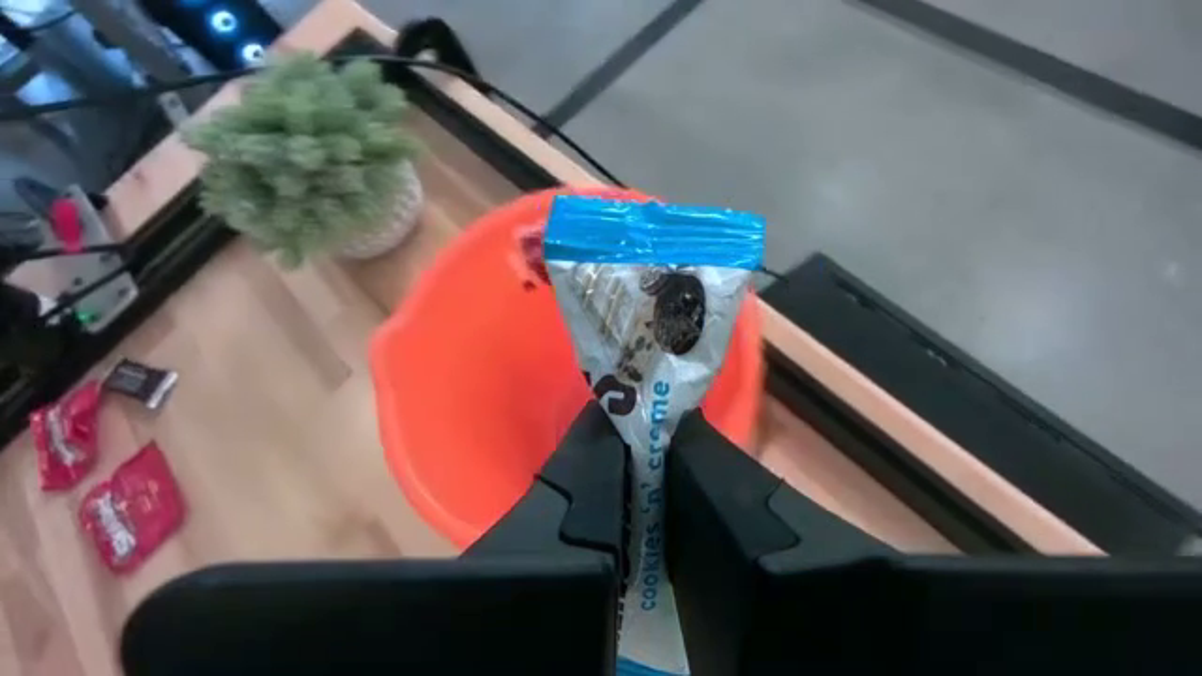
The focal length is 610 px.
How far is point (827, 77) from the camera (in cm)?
144.2
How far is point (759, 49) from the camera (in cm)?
152.6
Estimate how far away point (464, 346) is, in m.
0.316
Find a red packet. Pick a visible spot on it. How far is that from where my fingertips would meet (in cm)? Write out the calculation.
Where the fingertips would meet: pixel (656, 438), depth ≈ 10.9 cm
Red packet: pixel (132, 509), depth ≈ 44.3 cm
Ahead = object depth − fingertip depth = 44.3 − 10.9 = 33.4 cm
Right of the fingertips ≈ -35.2 cm
Down from the fingertips ≈ 11.1 cm
Total distance = √(ahead² + right² + down²) = √(33.4² + (-35.2)² + 11.1²) = 49.8 cm
